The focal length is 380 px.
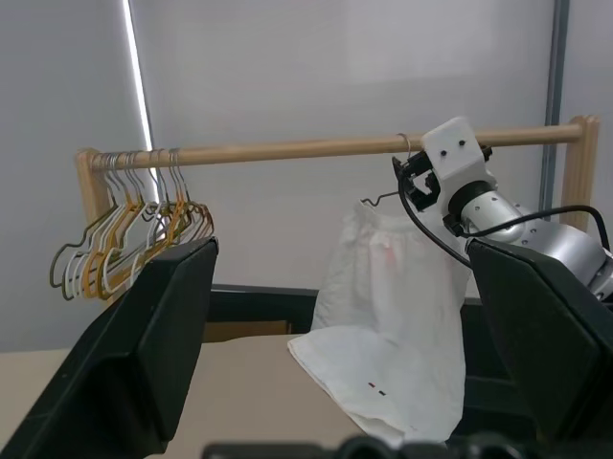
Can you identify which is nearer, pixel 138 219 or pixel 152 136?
pixel 138 219

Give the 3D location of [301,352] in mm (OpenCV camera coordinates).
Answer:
(-4, 194, 615)

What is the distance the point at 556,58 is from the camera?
107.3 cm

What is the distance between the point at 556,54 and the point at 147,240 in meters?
1.207

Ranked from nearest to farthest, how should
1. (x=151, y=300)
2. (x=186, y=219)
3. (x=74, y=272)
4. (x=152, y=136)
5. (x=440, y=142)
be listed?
(x=151, y=300), (x=440, y=142), (x=74, y=272), (x=186, y=219), (x=152, y=136)

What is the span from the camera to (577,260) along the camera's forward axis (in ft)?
0.983

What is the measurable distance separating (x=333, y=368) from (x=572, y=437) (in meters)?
0.527

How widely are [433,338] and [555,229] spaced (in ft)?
0.806

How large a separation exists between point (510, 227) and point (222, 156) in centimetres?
46.3

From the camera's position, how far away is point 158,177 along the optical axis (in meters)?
0.630

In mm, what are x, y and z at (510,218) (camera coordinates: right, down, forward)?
(184, -13, 334)

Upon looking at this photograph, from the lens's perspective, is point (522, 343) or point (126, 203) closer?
point (522, 343)

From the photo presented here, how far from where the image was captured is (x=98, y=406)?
6.1 cm

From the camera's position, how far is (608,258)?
0.310 metres

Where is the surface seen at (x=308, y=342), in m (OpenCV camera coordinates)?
(0.009, 0.182, 0.627)

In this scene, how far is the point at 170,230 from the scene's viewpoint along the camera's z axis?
23.96 inches

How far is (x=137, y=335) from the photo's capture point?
6.3 centimetres

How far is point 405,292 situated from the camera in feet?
1.818

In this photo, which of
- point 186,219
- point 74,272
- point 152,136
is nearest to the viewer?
point 74,272

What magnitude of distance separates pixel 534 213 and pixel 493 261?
0.280 metres

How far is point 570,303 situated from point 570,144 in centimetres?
60.6

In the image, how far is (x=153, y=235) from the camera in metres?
0.612

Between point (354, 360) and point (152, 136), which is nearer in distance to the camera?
point (354, 360)
